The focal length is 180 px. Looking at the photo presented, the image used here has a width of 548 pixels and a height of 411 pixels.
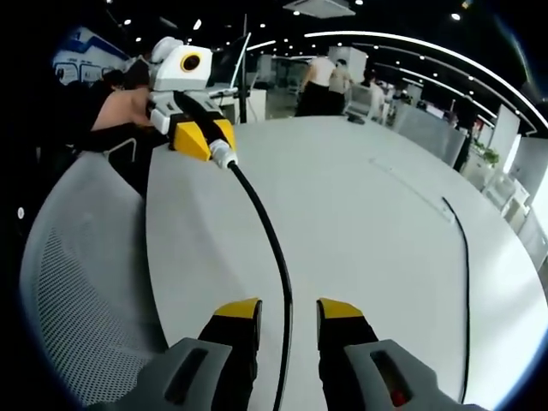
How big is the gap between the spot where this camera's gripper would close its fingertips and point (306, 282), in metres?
0.09

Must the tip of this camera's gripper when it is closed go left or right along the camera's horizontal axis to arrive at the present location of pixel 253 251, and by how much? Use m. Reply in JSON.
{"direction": "left", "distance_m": 0.041}

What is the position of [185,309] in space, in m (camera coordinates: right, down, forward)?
(-0.111, 0.112, 0.169)

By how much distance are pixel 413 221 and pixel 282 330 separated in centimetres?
32.0

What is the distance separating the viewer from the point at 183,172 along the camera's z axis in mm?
377

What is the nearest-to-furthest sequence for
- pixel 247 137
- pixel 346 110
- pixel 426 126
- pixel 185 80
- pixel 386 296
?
pixel 185 80, pixel 386 296, pixel 247 137, pixel 426 126, pixel 346 110

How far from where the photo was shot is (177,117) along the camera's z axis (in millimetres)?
142

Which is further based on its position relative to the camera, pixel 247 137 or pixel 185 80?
pixel 247 137

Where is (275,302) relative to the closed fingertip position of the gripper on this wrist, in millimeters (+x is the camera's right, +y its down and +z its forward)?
(-11, 40, 63)

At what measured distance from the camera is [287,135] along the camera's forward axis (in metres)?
0.56

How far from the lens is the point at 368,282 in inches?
8.24

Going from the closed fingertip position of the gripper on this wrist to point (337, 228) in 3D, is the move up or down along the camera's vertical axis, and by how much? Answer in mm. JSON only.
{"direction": "up", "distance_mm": 38}

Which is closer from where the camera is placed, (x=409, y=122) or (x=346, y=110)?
(x=409, y=122)

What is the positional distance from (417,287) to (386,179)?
0.968 feet

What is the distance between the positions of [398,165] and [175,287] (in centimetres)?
63.7

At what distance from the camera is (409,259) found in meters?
0.23

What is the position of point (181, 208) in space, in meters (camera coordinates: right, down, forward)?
(-0.178, -0.008, 0.290)

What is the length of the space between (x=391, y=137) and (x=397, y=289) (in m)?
0.82

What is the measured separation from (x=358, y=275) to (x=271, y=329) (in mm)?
131

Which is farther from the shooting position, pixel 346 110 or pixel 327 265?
pixel 346 110

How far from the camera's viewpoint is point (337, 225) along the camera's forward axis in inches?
11.10

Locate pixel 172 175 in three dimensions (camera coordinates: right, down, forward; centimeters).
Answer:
(-25.7, -9.0, 36.9)

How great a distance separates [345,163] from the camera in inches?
17.57

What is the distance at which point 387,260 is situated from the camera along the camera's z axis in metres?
0.23

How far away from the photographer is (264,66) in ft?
12.80

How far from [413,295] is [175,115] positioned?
37.0 cm

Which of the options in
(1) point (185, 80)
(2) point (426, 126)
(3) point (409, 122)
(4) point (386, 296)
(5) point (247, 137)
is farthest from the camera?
(3) point (409, 122)
